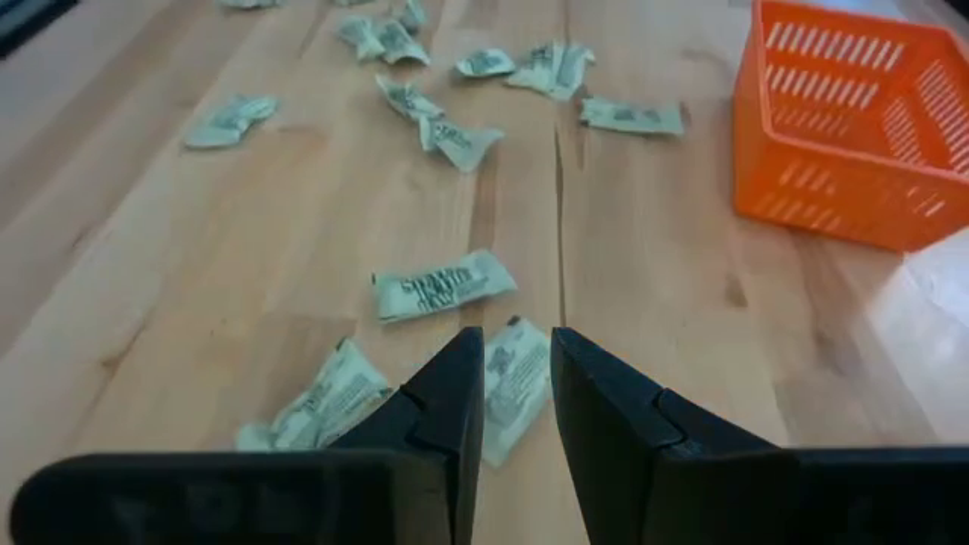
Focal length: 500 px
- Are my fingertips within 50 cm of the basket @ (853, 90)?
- Yes.
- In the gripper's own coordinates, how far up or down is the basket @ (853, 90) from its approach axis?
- 5.4 cm up.
